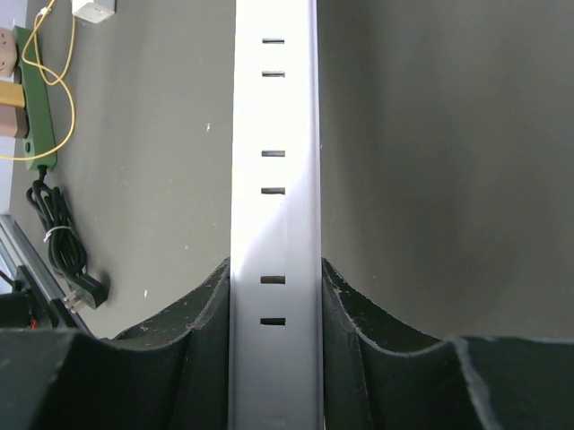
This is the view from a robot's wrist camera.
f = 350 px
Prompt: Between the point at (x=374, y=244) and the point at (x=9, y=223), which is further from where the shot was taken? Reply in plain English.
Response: My answer is the point at (x=9, y=223).

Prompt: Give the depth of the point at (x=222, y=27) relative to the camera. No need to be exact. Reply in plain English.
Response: I'd say 280 millimeters.

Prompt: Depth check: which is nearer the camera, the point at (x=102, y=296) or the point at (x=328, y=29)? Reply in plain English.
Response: The point at (x=328, y=29) is closest.

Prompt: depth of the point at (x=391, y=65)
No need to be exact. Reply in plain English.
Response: About 191 millimeters from the camera.

